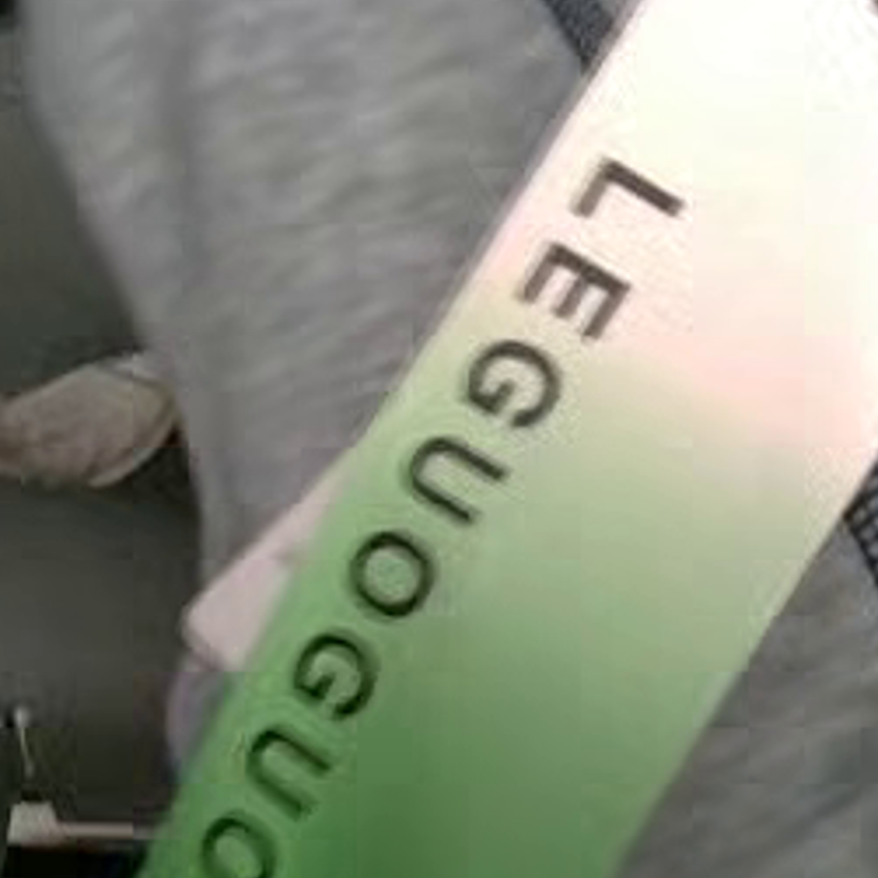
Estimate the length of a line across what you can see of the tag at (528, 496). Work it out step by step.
Physical size ≈ 4.4 cm
Opposite edges: (387, 406), (757, 644)
Apparent size = √((757 − 387)² + (644 − 406)²) = 440 px
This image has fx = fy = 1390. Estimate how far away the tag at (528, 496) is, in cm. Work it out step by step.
Depth = focal length × physical size / apparent size = 1390 × 4.4 / 440 = 13.9 cm
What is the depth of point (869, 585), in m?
0.14
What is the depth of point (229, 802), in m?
0.15
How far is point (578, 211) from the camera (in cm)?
14.2
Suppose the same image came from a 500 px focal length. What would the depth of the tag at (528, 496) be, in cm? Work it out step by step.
Depth = focal length × physical size / apparent size = 500 × 4.4 / 440 = 5.0 cm
